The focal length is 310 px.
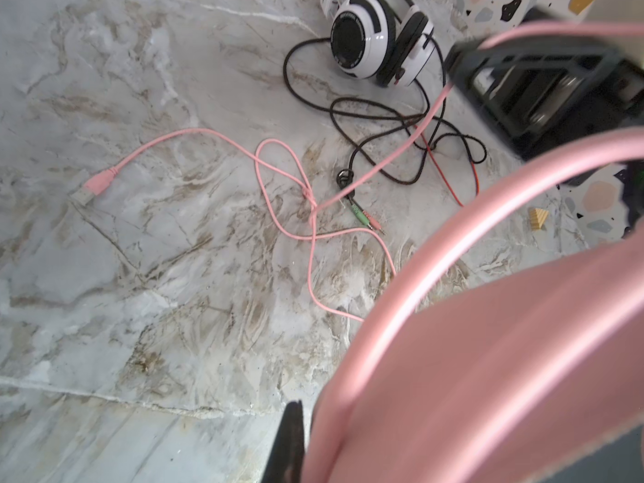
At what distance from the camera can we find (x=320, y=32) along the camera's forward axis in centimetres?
50.4

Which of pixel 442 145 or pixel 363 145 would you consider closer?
pixel 363 145

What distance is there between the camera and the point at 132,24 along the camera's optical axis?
1.264 feet

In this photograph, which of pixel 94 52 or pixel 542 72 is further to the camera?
pixel 94 52

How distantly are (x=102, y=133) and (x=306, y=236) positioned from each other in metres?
0.252

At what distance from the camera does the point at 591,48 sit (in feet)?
0.546

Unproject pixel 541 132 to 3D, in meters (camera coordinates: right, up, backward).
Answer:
(0.139, 0.064, -0.198)

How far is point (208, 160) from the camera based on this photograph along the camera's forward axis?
1.236ft

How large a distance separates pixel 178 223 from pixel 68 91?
177mm

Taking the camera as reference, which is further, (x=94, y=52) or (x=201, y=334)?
(x=94, y=52)

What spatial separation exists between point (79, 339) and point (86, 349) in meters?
0.010

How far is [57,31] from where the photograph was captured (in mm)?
349

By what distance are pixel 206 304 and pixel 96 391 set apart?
0.117m

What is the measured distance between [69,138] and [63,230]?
0.096 meters

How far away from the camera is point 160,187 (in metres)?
0.347

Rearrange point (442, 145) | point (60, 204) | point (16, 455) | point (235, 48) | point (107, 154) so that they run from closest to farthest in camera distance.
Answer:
point (16, 455) → point (60, 204) → point (107, 154) → point (235, 48) → point (442, 145)

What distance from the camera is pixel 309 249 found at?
0.397 meters

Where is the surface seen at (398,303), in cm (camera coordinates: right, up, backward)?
(1.4, -1.1, -5.7)

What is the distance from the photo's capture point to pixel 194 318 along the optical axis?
1.068ft

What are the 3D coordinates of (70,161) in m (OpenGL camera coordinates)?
(-0.262, 0.078, -0.319)

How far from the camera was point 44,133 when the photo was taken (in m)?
0.317

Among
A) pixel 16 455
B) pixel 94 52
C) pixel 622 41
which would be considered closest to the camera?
pixel 622 41

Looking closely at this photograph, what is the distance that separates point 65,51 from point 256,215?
0.888ft
